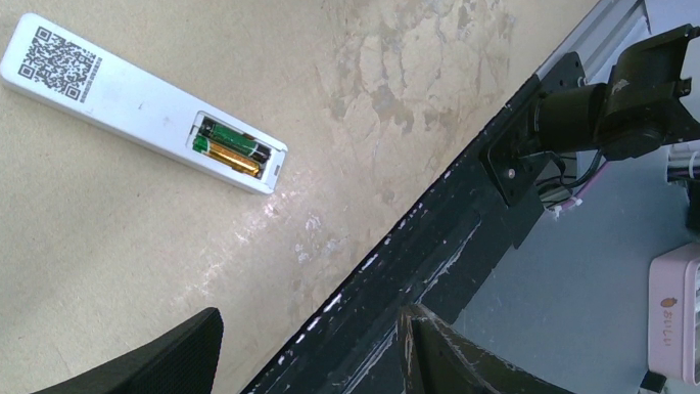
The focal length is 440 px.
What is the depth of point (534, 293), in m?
0.48
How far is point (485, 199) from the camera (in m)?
0.43
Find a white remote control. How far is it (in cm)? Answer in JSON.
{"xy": [56, 68], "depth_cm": 20.8}
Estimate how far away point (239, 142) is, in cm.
26.6
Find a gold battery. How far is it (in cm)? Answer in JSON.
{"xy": [231, 158], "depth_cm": 26.3}
